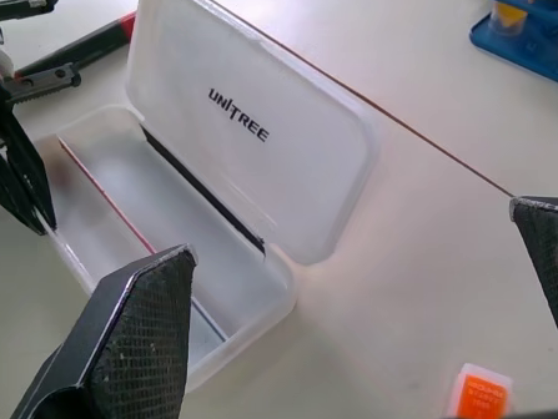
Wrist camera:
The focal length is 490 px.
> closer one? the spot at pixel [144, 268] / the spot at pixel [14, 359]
spot at pixel [144, 268]
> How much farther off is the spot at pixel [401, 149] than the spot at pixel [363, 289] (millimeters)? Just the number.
71
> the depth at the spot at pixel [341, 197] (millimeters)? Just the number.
224
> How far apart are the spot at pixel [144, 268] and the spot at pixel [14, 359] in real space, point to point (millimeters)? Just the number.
194
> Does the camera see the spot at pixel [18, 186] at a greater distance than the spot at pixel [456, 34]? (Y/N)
N
